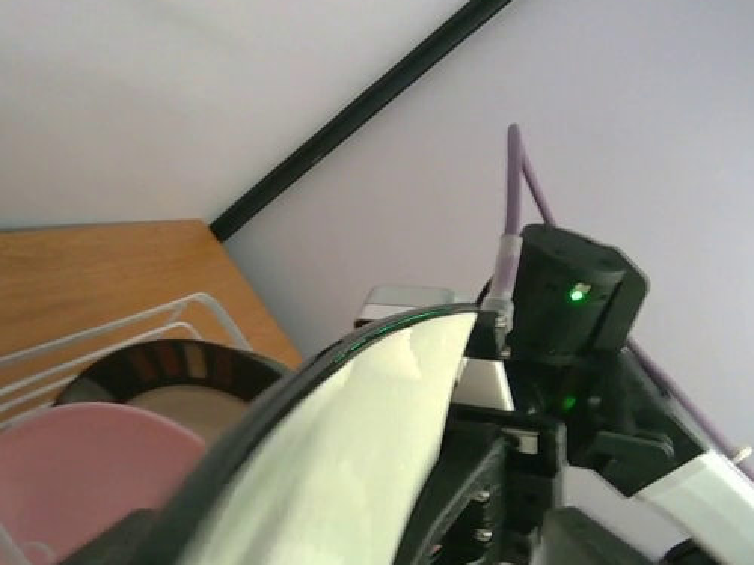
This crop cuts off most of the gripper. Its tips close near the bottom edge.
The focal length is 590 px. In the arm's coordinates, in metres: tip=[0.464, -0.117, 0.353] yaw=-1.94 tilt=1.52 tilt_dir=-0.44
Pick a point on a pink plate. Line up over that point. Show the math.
Pink plate: pixel (73, 469)
Spot straight below the gripper: below the picture
Offset right in the picture ≈ 0.012 m
Offset up in the picture ≈ 0.182 m
Picture right, in the arm's axes = (cos(yaw), sin(yaw)) = (cos(-1.94), sin(-1.94)) = (-0.361, -0.933)
Picture up, in the arm's axes = (-sin(yaw), cos(yaw)) = (0.933, -0.361)
Move = offset right × picture right + offset up × picture up = 0.012 × (-0.361, -0.933) + 0.182 × (0.933, -0.361) = (0.165, -0.077) m
Target = tip + move = (0.464, -0.117) + (0.165, -0.077) = (0.629, -0.194) m
Distance to move = √(0.165² + (-0.077)²) = 0.182 m
Lined up before moving (within 0.02 m)? 0.182 ≥ 0.02, so no
